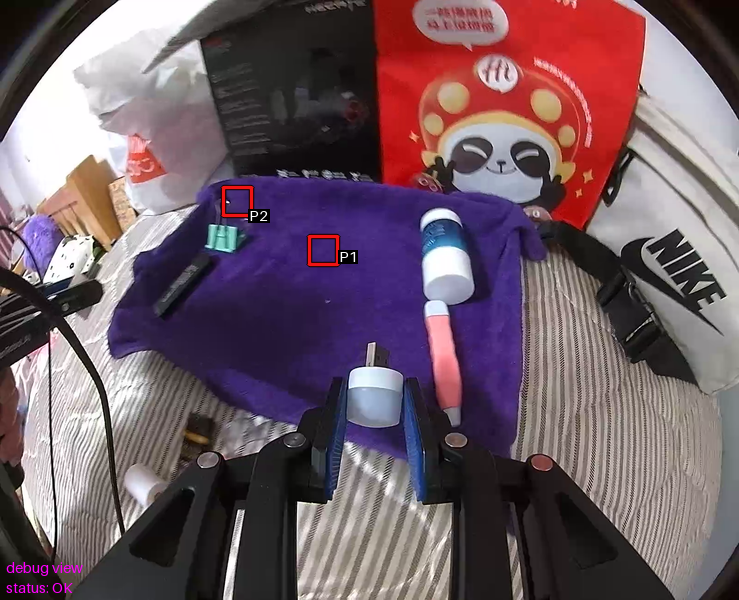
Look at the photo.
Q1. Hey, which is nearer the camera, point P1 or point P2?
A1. point P1

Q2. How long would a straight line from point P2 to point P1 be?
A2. approx. 0.142 m

